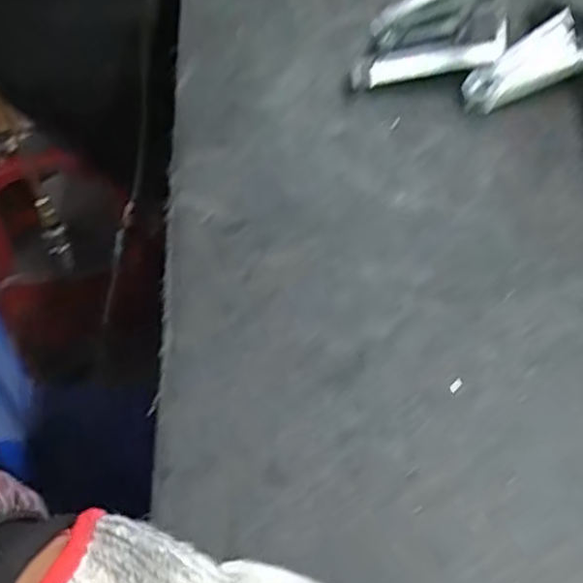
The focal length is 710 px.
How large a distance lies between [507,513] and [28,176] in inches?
32.82

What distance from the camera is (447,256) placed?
393 millimetres

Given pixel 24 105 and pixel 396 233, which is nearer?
pixel 396 233

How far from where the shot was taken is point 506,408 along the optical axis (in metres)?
0.336

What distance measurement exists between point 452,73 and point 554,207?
0.124 metres

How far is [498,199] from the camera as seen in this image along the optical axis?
1.397 feet

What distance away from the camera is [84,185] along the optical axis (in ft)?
3.490

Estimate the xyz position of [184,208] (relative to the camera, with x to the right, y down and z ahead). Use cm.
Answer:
(-6.3, -4.8, 41.5)

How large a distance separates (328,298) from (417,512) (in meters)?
0.120

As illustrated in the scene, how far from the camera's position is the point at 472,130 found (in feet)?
1.526

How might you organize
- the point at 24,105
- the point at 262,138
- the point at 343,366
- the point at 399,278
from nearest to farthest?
the point at 343,366
the point at 399,278
the point at 262,138
the point at 24,105

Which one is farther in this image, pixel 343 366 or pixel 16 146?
pixel 16 146

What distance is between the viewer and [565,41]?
0.479 metres

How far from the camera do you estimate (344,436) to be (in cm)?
32.0

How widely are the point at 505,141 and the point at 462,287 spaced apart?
0.126 metres

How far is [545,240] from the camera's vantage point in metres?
0.407

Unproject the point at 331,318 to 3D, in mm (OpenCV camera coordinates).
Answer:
(20, 14, 362)

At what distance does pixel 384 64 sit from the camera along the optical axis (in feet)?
1.590

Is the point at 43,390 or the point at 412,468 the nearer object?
the point at 412,468

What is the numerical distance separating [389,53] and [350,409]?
287 mm

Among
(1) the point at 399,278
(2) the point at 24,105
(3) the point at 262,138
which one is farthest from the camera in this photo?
(2) the point at 24,105

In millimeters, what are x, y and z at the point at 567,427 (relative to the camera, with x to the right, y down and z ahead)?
(128, 63, 333)

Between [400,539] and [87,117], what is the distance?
75.7cm
